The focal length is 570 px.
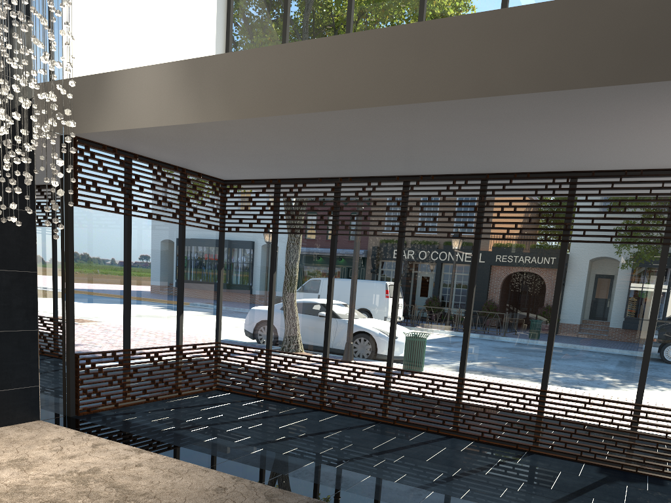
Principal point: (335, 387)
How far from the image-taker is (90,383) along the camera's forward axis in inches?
238

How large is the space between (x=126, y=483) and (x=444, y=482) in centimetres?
255

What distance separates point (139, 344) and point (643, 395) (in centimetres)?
544

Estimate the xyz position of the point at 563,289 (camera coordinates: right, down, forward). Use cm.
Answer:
(226, -97, 561)

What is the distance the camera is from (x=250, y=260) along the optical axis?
741 cm

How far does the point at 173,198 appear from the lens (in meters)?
6.66

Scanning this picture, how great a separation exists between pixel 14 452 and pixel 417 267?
4358 mm

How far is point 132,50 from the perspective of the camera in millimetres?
5997

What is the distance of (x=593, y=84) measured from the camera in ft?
10.7

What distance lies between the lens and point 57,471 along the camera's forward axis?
4.33 meters

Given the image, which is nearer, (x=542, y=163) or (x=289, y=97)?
(x=289, y=97)

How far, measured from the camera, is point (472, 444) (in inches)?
238

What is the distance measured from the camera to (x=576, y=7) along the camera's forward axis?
3.24 metres

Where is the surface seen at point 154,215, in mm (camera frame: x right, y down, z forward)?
(-2077, -1973, 6477)

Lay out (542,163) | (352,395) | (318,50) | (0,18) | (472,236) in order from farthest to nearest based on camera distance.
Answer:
1. (352,395)
2. (472,236)
3. (542,163)
4. (318,50)
5. (0,18)

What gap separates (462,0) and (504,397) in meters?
4.08

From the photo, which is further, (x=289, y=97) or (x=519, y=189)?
(x=519, y=189)

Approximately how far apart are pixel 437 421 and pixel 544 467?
1.38 metres

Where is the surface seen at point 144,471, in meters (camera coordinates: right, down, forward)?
(-1.52, 0.67, 4.49)

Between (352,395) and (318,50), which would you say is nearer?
(318,50)

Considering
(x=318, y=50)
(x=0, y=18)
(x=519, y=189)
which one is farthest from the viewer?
(x=519, y=189)

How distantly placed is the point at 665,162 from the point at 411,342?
291 centimetres

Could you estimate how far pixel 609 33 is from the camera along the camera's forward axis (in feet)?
10.4
